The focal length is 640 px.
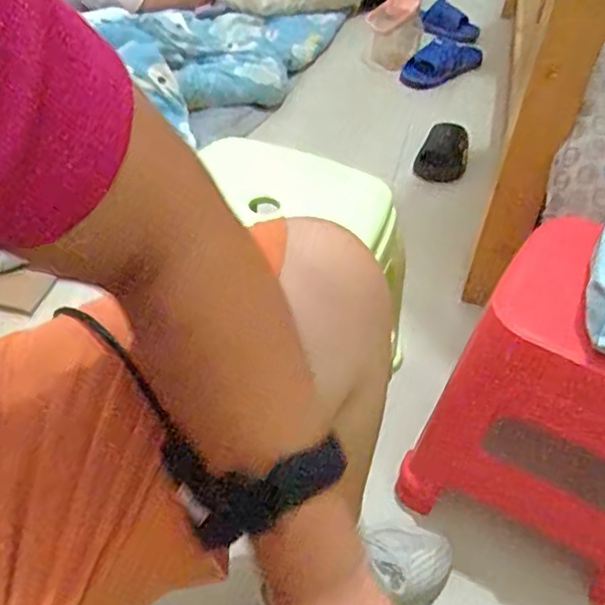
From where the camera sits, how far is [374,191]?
2.560 ft

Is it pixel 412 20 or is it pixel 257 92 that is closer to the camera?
pixel 257 92

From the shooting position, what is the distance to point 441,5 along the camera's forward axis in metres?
2.283

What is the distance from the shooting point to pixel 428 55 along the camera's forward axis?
6.030ft

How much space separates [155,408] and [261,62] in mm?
1392

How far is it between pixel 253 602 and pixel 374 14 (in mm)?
1697

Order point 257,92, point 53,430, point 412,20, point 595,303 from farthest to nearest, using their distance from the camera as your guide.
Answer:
point 412,20
point 257,92
point 595,303
point 53,430

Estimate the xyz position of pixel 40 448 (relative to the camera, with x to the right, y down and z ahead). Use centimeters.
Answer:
(-15.4, 8.6, 36.9)

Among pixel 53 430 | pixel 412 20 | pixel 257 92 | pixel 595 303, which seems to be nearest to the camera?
pixel 53 430

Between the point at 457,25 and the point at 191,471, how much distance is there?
2.176m

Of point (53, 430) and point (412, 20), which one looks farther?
point (412, 20)

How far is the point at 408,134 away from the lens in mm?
1691

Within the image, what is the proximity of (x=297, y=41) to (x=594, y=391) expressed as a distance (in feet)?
5.219

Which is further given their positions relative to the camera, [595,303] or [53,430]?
[595,303]

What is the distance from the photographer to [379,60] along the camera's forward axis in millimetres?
1919

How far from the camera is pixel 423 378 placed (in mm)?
958

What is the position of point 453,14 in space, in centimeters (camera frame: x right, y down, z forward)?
(51.4, -97.7, 222.2)

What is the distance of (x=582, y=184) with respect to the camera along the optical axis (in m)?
0.901

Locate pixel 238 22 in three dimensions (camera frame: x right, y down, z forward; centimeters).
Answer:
(-19.0, -82.3, 192.0)

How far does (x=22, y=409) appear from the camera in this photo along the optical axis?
38.0 cm

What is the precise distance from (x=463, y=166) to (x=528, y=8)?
24.62 inches

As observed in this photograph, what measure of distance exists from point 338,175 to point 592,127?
369 millimetres

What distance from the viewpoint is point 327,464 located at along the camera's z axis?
339mm
